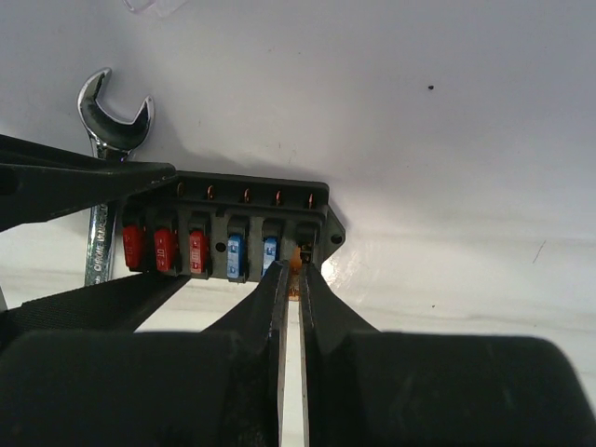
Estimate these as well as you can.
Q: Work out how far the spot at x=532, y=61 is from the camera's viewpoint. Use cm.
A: About 14.9 cm
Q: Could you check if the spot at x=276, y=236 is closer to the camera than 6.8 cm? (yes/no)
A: No
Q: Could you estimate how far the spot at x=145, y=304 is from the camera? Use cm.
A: About 16.2 cm
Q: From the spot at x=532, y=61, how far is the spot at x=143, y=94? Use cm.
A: About 17.0 cm
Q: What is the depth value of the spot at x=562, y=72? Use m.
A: About 0.150 m
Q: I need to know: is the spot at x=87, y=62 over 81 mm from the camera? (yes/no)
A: Yes
